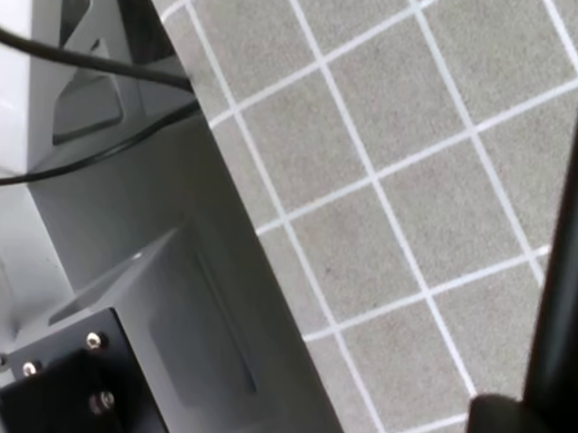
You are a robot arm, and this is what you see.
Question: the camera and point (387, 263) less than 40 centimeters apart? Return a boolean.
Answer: true

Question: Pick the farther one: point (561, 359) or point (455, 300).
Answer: point (455, 300)

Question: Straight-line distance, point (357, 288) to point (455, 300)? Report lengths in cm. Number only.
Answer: 4

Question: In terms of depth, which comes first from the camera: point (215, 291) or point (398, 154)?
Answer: point (398, 154)

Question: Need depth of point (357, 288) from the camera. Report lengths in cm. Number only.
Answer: 32

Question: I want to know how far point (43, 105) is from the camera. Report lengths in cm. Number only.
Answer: 46

